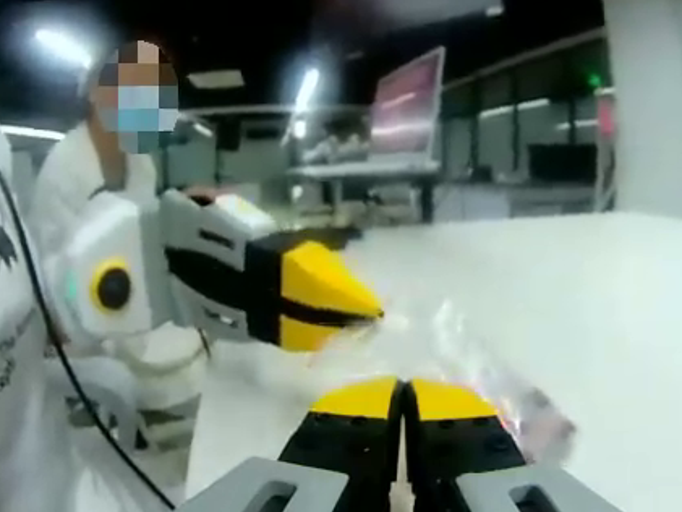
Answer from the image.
| camera range to point (595, 33) | 2250mm |
| estimated 3D distance, point (645, 287) to point (637, 465) | 289mm |
| straight-line distance point (355, 263) to point (647, 290) | 368mm |
| point (355, 263) distance from lens | 457mm |
| point (655, 86) or point (537, 297) farther away | point (655, 86) |
| est. distance point (595, 33) to point (655, 86) | 1153mm |
| further back: point (645, 287) or point (637, 465) | point (645, 287) |
| point (647, 290) camera depth | 264mm |
